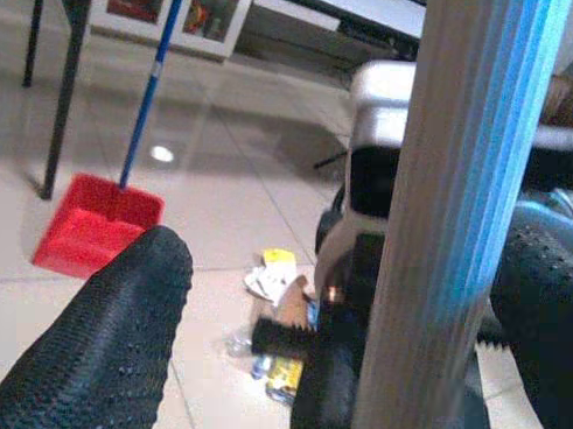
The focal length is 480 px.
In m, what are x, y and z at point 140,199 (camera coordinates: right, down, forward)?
(-0.379, -0.039, 1.219)

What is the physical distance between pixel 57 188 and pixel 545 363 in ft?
4.29

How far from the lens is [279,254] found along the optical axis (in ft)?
4.60

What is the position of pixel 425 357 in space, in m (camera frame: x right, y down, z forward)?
(0.024, 0.025, 0.082)

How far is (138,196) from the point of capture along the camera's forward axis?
1215mm

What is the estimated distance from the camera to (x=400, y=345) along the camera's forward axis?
3.24 inches

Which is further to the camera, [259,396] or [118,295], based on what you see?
[259,396]

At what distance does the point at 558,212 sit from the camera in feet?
0.80

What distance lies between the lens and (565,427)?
2.86 inches

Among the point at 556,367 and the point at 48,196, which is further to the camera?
the point at 48,196

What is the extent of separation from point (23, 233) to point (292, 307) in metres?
0.69

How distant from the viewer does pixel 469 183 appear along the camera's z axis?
0.257 feet

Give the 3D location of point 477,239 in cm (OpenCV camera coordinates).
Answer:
(3.0, 0.4, 7.4)

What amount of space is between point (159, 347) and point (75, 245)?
114.2cm

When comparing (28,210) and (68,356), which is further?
(28,210)

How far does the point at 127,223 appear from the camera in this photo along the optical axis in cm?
123.8

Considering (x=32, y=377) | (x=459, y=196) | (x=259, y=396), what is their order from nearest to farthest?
(x=32, y=377) < (x=459, y=196) < (x=259, y=396)

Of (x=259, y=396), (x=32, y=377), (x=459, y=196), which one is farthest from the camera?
(x=259, y=396)

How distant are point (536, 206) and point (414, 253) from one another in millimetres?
195

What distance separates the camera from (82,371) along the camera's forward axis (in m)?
0.06

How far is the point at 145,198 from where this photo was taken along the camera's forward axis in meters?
1.22

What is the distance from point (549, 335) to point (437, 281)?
20mm

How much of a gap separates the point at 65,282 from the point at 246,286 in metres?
0.46
